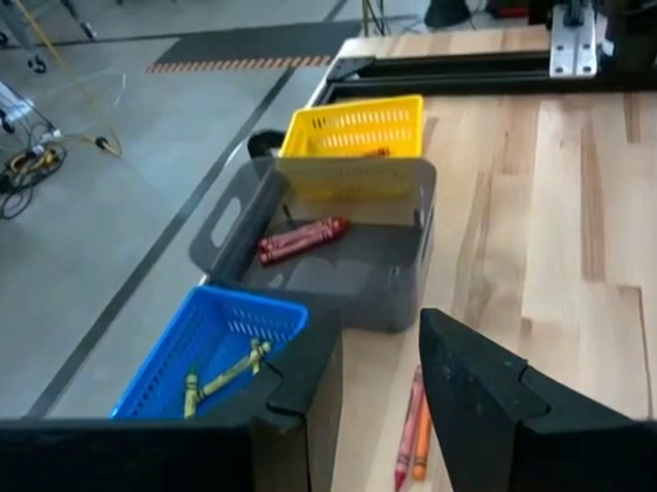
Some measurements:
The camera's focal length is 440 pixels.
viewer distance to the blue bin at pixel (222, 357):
39 centimetres
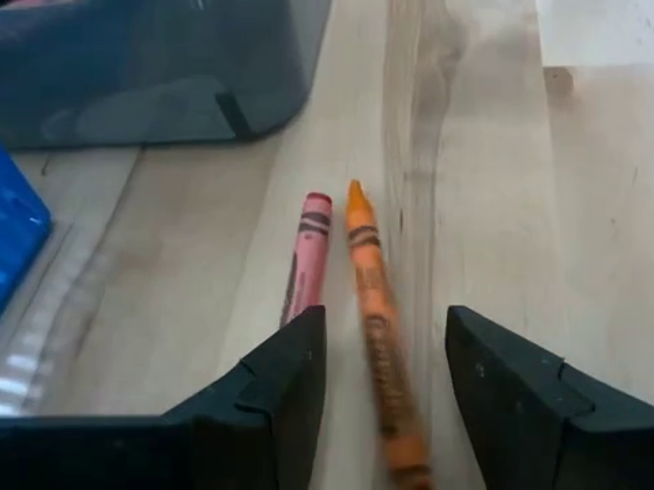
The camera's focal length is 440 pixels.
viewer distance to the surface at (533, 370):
7 centimetres
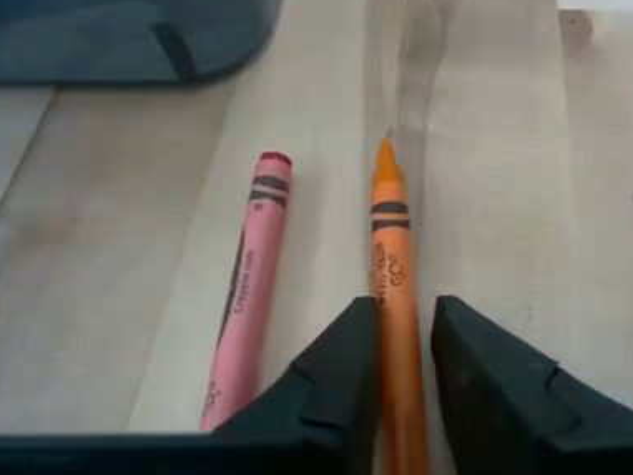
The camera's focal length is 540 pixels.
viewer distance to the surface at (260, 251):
12 centimetres
